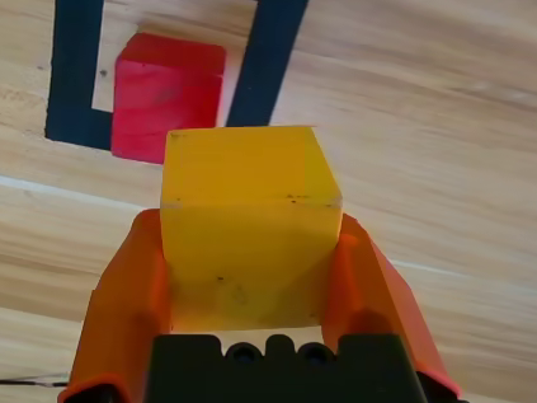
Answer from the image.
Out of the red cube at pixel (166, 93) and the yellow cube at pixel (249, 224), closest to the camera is the yellow cube.
